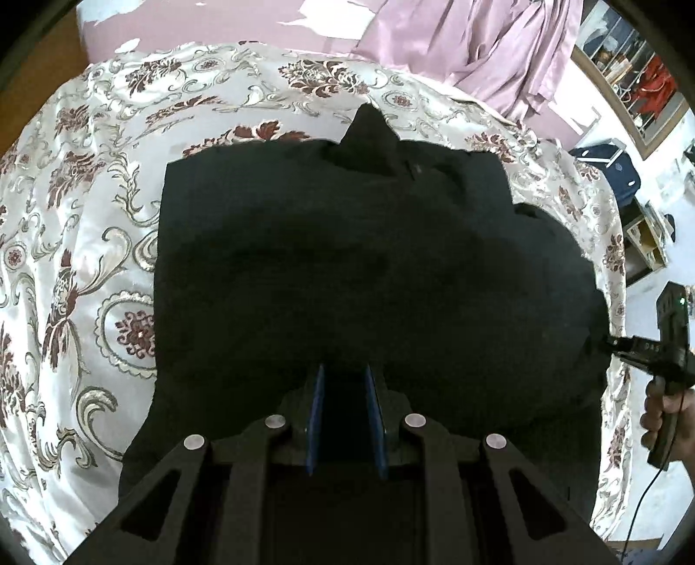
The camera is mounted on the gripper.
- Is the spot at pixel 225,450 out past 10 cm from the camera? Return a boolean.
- false
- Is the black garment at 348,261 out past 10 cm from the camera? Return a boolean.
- true
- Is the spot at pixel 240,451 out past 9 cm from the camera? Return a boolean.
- false
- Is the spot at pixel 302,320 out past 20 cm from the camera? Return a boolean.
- false
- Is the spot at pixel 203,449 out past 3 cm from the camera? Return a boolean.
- true
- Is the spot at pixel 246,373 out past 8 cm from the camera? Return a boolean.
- true
